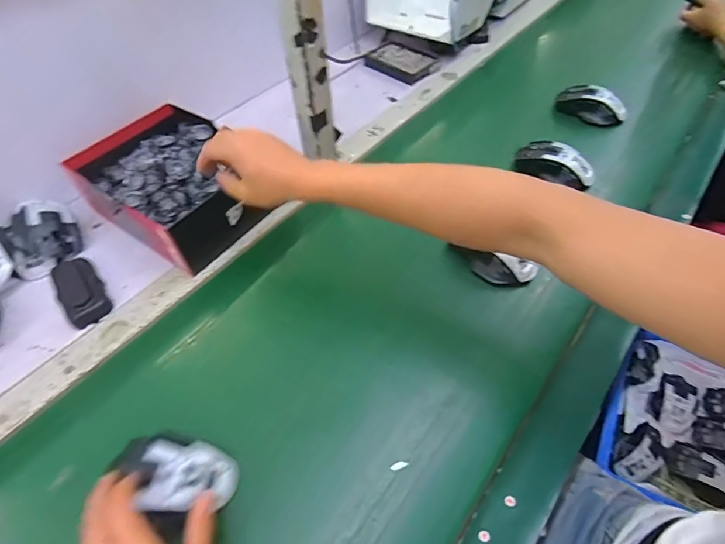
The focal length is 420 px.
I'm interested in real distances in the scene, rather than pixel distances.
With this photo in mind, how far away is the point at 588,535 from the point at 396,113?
2.220 ft

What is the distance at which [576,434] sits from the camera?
410mm

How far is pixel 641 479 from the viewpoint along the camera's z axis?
68.0 cm

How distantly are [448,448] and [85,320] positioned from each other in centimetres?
44.5

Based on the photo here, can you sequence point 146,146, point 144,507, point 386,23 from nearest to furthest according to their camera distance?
point 144,507 < point 146,146 < point 386,23

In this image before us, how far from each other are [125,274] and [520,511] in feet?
1.746

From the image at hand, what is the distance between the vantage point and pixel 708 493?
680 mm

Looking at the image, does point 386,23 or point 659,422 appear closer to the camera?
point 659,422

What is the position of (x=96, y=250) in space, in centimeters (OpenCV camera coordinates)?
(-37.0, -3.1, 58.3)

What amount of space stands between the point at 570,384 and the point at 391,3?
2.879ft

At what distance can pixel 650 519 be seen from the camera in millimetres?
473

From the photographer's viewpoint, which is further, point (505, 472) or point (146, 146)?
point (146, 146)

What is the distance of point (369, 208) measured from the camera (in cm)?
41.3

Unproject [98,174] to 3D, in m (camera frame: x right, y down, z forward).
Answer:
(-0.392, -0.146, 0.622)

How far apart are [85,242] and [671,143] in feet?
3.348

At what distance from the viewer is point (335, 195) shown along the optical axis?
0.410 metres

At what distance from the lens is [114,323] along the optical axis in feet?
1.661

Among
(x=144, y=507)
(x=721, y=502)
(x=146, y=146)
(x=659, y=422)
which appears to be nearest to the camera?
(x=144, y=507)

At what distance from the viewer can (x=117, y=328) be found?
0.503 metres

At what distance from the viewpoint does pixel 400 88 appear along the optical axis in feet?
2.703

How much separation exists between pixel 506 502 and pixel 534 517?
0.079 feet

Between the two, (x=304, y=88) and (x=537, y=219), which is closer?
(x=537, y=219)

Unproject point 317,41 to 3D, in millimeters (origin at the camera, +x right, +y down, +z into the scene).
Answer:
(-56, -283, 513)
